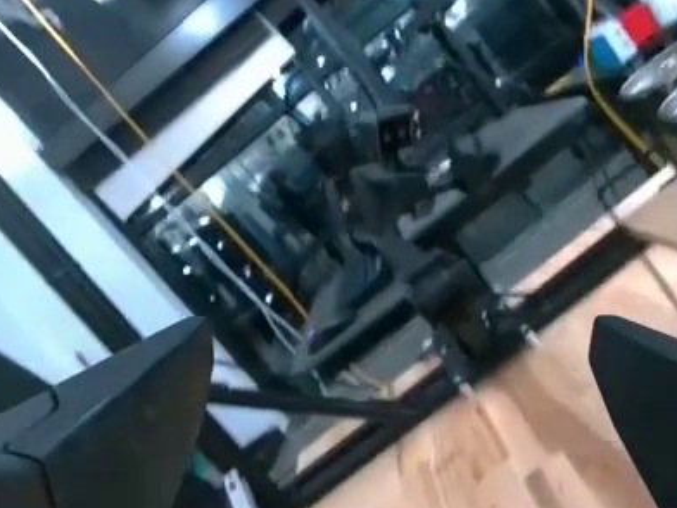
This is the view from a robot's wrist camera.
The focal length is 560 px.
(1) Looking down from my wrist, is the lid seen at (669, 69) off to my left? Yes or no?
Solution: no
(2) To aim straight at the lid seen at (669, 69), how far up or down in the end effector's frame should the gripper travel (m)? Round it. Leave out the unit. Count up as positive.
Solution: 0.03
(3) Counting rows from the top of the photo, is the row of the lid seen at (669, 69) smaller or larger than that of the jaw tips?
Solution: smaller
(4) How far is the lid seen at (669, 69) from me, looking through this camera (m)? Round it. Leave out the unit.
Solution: 0.38
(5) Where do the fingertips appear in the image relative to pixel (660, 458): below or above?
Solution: above
